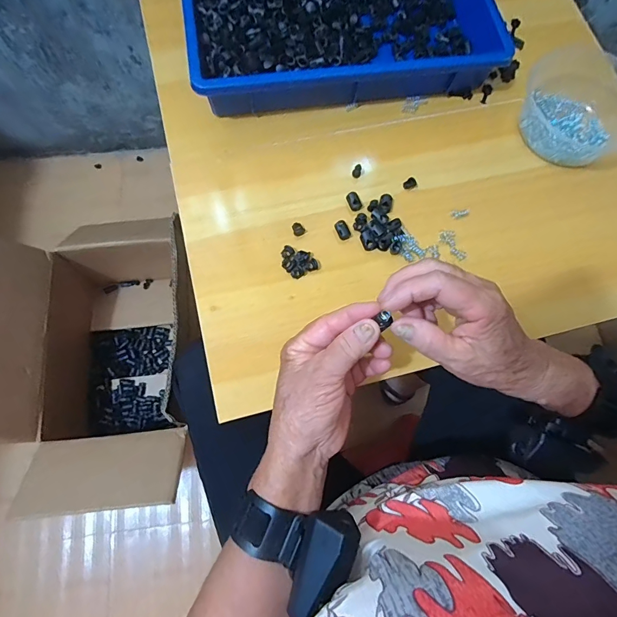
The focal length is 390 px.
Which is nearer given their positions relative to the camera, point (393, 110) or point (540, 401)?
point (540, 401)

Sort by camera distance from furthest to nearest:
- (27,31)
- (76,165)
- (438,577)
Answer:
(76,165)
(27,31)
(438,577)

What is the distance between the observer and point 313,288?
0.406m

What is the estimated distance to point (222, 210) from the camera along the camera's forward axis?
43.2cm

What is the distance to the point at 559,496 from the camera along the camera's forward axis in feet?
0.749

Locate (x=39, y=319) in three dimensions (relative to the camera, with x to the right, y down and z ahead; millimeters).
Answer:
(-470, 18, 678)

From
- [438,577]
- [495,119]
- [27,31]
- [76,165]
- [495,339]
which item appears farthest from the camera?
[76,165]

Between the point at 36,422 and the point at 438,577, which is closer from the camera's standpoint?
the point at 438,577

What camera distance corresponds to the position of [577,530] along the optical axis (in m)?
0.203

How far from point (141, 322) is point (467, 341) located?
2.552 ft

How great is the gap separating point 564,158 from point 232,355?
446mm

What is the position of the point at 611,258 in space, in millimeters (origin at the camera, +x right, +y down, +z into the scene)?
(339, -55, 436)

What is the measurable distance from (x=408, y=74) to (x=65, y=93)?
79.1 centimetres

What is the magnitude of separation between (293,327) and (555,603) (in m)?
0.278

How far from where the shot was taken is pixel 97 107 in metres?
0.903

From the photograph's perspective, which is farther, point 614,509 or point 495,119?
point 495,119

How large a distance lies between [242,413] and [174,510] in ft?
1.880

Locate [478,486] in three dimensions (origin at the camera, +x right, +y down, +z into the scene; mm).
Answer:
(118, 125, 271)

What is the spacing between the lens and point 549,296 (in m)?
0.433

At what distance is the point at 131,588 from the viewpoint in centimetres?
75.2

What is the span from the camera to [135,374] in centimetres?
84.5

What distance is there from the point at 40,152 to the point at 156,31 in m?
0.699

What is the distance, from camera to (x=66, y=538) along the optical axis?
2.480ft
